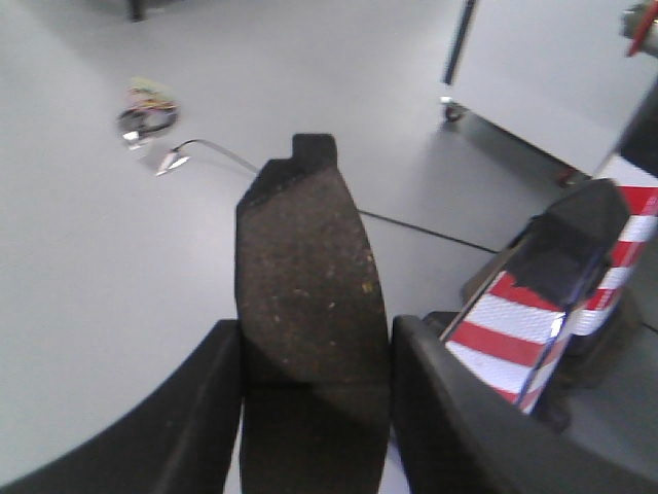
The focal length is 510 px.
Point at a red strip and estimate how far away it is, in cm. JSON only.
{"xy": [506, 347], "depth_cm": 82.6}
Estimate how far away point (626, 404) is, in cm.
115.5
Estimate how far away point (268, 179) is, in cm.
14.3
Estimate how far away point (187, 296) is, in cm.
129.6
